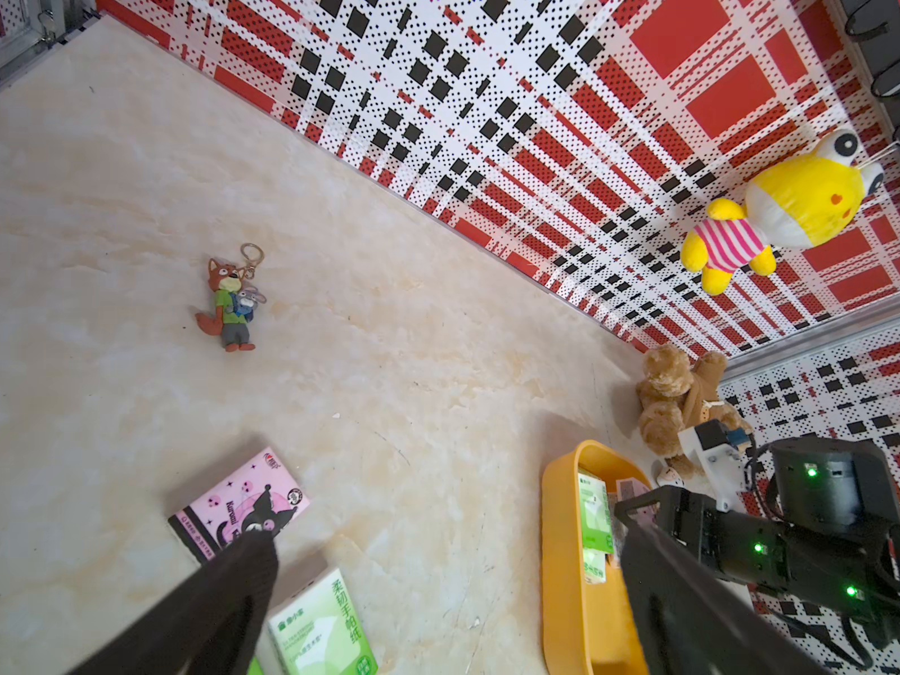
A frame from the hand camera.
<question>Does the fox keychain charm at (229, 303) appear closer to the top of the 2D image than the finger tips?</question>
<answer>Yes.</answer>
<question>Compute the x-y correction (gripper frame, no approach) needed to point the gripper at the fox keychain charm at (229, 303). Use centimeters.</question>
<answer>18.5 centimetres to the left / 3.6 centimetres down.</answer>
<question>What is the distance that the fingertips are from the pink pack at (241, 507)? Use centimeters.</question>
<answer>22.6 centimetres.</answer>
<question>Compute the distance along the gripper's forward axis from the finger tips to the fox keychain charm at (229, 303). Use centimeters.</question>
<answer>23.6 centimetres.</answer>
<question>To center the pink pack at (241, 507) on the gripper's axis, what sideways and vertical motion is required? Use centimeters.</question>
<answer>14.2 centimetres to the left / 13.0 centimetres down.</answer>
